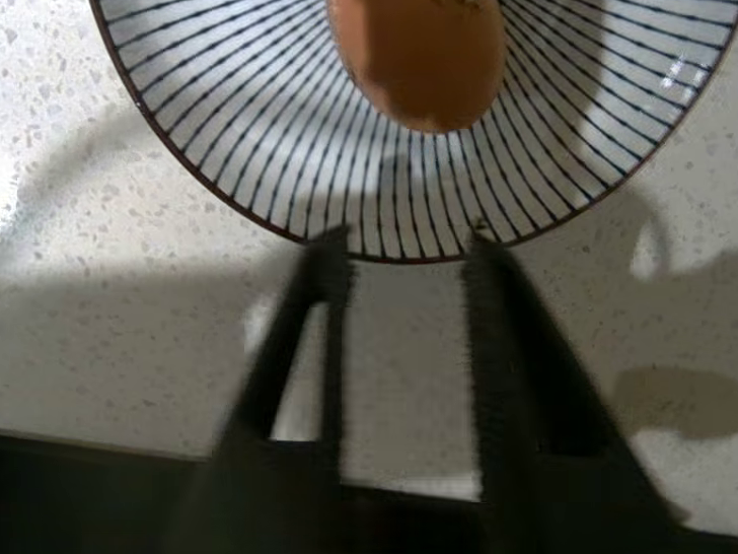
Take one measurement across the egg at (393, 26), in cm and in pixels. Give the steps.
Physical span ≈ 4.3 cm
Endpoints: (331, 28), (503, 23)
Span in pixels = √((503 - 331)² + (28 - 23)²) = 172 px
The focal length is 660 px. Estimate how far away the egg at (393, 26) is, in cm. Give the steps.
Distance from the camera = focal length · physical span / span in pixels = 660 · 4.3 / 172 = 16.5 cm
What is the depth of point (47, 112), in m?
0.20
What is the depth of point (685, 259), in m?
0.25
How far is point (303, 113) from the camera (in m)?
0.20
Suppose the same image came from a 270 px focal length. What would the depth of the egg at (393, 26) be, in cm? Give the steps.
Distance from the camera = focal length · physical span / span in pixels = 270 · 4.3 / 172 = 6.8 cm
